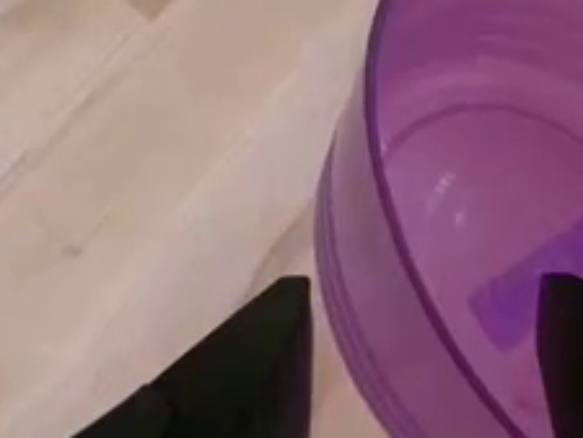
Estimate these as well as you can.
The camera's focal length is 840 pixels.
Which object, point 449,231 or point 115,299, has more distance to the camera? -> point 115,299
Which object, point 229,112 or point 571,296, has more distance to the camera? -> point 229,112
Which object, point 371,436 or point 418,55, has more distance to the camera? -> point 371,436
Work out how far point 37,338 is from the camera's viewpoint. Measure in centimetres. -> 26.6
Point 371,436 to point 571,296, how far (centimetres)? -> 19.5
